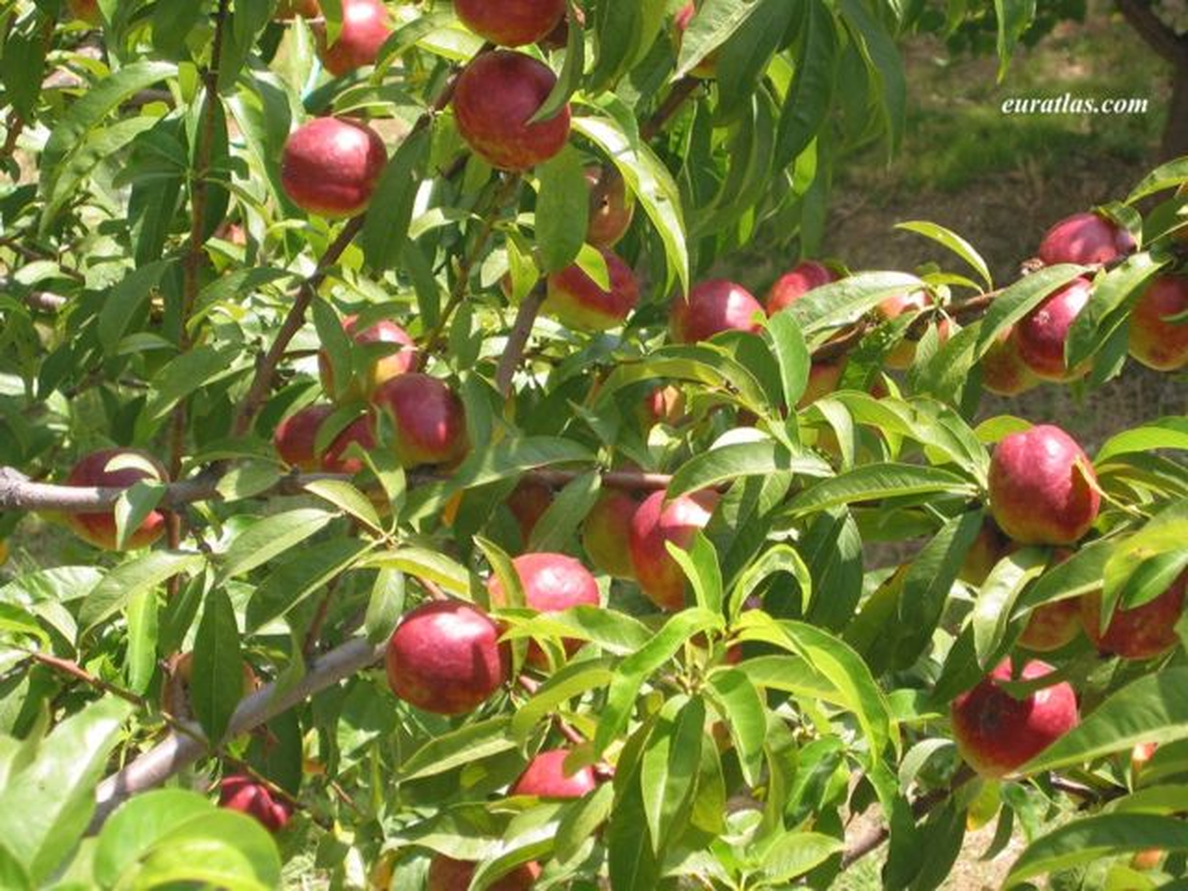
Width-wise, the ripe red fruit at (x=1010, y=721) comes in at 0.07 metres.
From where the picture was taken, the fruit tree branch at (x=240, y=724) is about 1.36 metres away.
